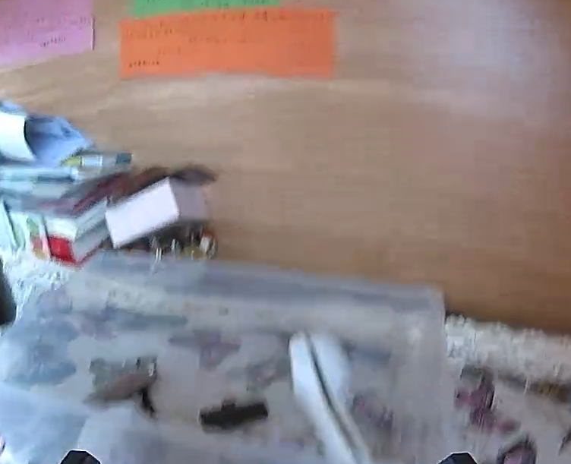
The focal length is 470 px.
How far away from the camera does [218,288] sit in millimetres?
364

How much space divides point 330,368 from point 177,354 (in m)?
0.130

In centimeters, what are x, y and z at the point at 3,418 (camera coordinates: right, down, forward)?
(-19.7, 12.0, 26.3)

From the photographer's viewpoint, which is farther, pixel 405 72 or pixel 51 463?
pixel 405 72

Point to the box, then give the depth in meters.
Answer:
(219, 320), 0.384 meters

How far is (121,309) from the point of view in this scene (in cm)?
38.1

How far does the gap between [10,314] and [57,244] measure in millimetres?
84

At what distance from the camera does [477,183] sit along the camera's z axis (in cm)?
38.6

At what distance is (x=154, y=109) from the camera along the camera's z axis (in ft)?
1.442

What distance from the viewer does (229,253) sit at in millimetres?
472

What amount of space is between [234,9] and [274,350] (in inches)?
11.62

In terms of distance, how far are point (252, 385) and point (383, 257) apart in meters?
0.185

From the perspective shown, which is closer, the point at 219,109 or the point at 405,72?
the point at 405,72

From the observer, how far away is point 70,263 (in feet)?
1.281

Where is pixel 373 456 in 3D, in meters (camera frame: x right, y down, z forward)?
(0.054, 0.131, 0.253)

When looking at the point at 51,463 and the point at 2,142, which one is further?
the point at 2,142

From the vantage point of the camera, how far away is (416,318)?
0.360m

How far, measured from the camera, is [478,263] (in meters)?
0.408
